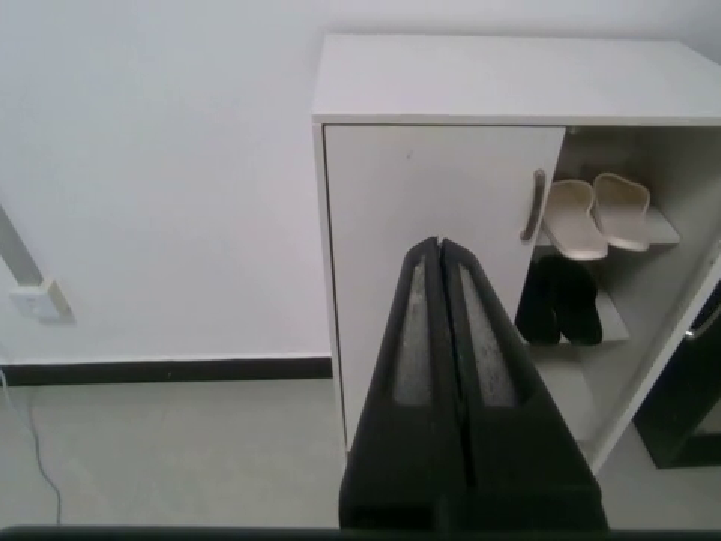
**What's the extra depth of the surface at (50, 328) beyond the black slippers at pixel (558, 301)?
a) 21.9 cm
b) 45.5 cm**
a

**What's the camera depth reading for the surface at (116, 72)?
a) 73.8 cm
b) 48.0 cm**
a

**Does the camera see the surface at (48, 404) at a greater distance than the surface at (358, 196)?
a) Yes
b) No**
a

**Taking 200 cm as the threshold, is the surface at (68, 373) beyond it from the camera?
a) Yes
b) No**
b

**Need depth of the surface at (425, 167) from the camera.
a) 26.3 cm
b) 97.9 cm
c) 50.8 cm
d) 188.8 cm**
c

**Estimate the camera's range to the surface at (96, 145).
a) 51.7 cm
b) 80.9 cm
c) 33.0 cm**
b

